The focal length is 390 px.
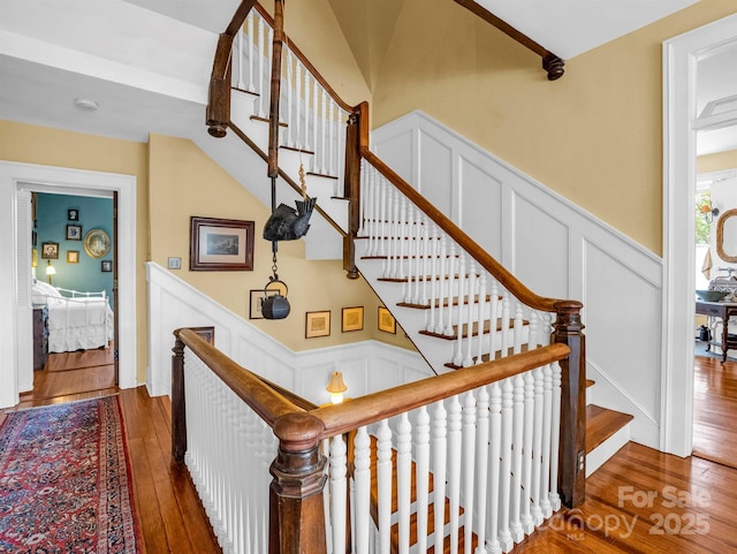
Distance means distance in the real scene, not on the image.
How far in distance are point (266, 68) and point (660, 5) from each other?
2.91 m

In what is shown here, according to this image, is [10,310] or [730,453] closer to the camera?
[730,453]

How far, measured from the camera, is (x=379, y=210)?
327cm

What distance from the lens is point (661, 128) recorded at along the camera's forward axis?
8.25 feet

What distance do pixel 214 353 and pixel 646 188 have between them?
113 inches

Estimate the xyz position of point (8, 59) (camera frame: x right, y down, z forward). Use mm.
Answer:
(-2237, -1353, 2408)

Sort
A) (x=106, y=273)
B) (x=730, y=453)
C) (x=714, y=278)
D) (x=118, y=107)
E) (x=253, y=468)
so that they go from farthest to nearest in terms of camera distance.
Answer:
(x=106, y=273), (x=714, y=278), (x=118, y=107), (x=730, y=453), (x=253, y=468)

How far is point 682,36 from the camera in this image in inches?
94.1

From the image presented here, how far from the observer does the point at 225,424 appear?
1.62 m

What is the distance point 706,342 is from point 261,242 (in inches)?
233

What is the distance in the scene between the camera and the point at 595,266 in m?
2.84

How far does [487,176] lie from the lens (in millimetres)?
3576

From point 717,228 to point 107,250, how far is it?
1089cm

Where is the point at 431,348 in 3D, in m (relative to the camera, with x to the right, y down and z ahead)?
(0.44, 0.50, 2.69)

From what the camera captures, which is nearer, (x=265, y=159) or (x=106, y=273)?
(x=265, y=159)

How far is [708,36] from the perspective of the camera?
7.55 feet

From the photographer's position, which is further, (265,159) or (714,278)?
(714,278)

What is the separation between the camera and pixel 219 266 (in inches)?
162

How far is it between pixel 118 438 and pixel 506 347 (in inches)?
108

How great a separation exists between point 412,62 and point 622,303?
134 inches

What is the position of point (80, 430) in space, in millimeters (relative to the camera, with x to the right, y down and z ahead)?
(-2135, 1133, 2867)

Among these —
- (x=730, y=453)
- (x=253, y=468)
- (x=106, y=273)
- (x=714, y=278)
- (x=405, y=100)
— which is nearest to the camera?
(x=253, y=468)

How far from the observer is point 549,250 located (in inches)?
123
